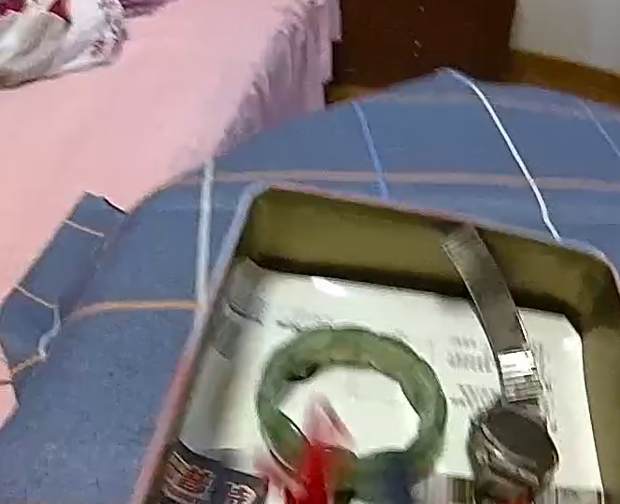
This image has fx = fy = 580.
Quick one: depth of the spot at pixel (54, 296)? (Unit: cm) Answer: It's 41.0 centimeters away.
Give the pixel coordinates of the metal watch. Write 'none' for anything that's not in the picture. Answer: (514, 451)
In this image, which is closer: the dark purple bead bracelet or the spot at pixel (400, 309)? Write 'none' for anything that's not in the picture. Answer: none
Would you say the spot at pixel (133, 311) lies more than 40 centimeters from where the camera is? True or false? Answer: false
